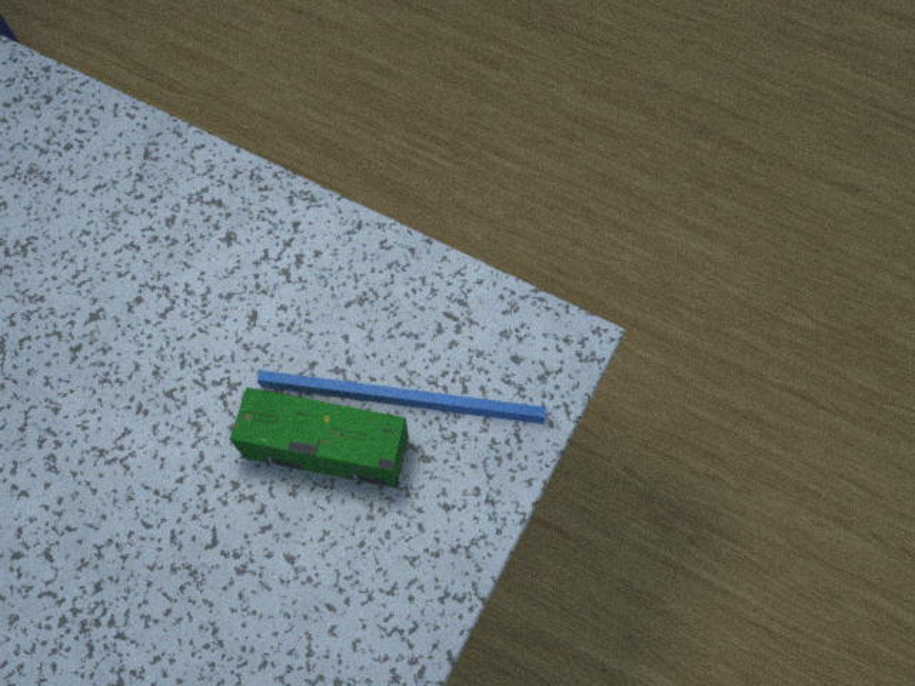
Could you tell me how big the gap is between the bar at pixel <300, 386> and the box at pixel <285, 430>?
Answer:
Approx. 2.3 cm.
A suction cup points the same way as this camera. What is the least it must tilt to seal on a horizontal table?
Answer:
Approx. 24°.
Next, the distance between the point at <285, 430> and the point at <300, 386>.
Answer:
Approx. 7.5 cm.
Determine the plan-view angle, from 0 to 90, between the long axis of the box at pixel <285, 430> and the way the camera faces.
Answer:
Approx. 78°.
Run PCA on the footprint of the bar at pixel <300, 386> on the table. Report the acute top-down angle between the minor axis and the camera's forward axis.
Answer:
Approx. 8°.
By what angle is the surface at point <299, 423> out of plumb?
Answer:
Approx. 90°.
